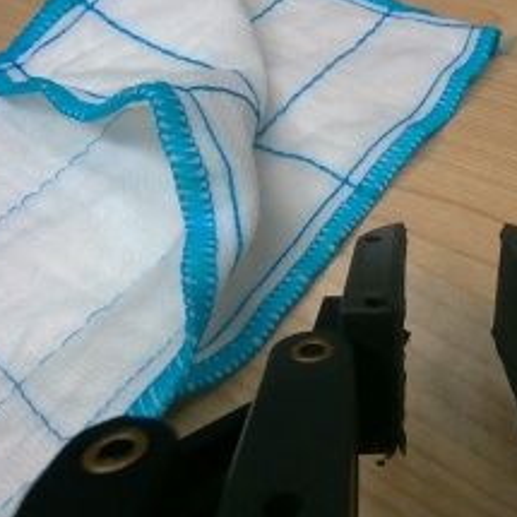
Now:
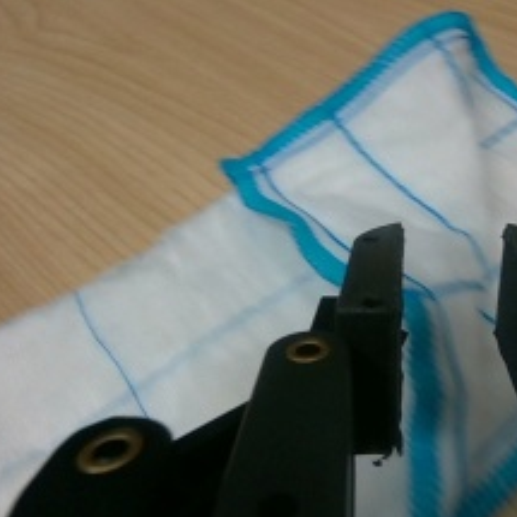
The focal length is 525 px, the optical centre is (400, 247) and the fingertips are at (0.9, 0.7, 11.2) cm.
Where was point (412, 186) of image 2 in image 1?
[177, 48]
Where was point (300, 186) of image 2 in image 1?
[59, 69]
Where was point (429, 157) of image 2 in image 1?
[188, 19]
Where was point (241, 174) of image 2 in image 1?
out of view
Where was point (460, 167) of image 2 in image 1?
[221, 21]
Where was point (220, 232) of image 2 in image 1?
out of view
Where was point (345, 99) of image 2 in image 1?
out of view
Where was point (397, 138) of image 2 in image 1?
[153, 7]
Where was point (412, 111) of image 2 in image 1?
out of view
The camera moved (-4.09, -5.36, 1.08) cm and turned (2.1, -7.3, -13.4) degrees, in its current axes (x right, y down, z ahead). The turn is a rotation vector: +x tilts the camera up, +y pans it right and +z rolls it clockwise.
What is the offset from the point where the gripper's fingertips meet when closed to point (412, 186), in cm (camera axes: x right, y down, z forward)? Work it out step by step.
In image 1: (177, 48)
Lens distortion: small
With the camera's turn undone = (177, 48) rotated by (-2.1, 7.3, 13.4) degrees = (301, 41)
Disparity in y = 41 - 186 = -145 px
Pixels from centre = 41 - 247 = -206 px
Depth = (focal length * move down - pixels from centre * move ahead) / disparity = (525 * (-5.36) - (-206) * 1.08) / (-145) = (-2814 - (-222.48)) / (-145) = -2591.52 / (-145) = 17.9 cm
Right of the camera = (x - centre x) * depth / focal length = (412 - 400) * 17.9 / 525 = 0.4 cm
Down from the camera = (y - centre y) * depth / focal length = (186 - 247) * 17.9 / 525 = -2.1 cm
From the fingertips = (right, down, depth) - fingertips = (0.4, -2.1, 17.9) - (0.9, 0.7, 11.2) = (-0.5, -2.8, 6.7) cm
Between the fingers? no
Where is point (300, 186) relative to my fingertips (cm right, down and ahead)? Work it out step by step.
In image 1: (59, 69)
Lens distortion: small
With the camera's turn undone = (59, 69) rotated by (-2.1, 7.3, 13.4) degrees = (194, 40)
Disparity in y = 40 - 186 = -146 px
Pixels from centre = 40 - 247 = -207 px
Depth = (focal length * move down - pixels from centre * move ahead) / disparity = (525 * (-5.36) - (-207) * 1.08) / (-146) = (-2814 - (-223.56)) / (-146) = -2590.44 / (-146) = 17.7 cm
Right of the camera = (x - centre x) * depth / focal length = (300 - 400) * 17.7 / 525 = -3.4 cm
Down from the camera = (y - centre y) * depth / focal length = (186 - 247) * 17.7 / 525 = -2.1 cm
From the fingertips = (right, down, depth) - fingertips = (-3.4, -2.1, 17.7) - (0.9, 0.7, 11.2) = (-4.3, -2.8, 6.5) cm
Between the fingers? no
